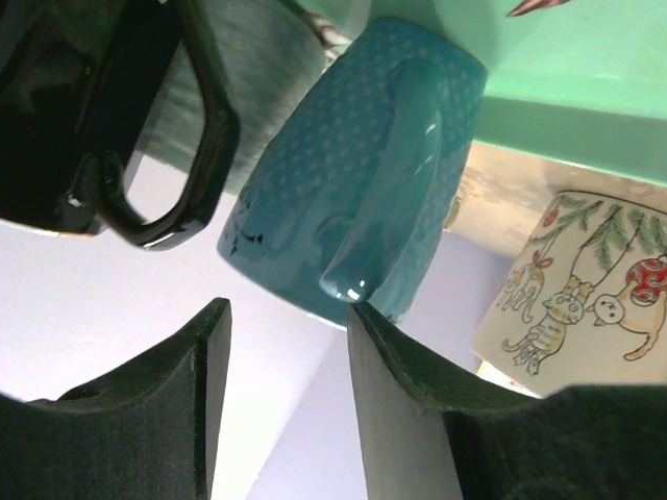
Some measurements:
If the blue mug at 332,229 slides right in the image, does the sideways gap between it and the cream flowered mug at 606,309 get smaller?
yes
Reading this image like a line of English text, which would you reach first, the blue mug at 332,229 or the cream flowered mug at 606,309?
the blue mug
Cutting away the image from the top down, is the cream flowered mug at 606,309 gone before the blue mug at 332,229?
no
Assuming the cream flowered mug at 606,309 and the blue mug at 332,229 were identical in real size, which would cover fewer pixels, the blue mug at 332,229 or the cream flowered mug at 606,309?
the cream flowered mug
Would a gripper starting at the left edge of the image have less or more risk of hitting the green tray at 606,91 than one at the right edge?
less
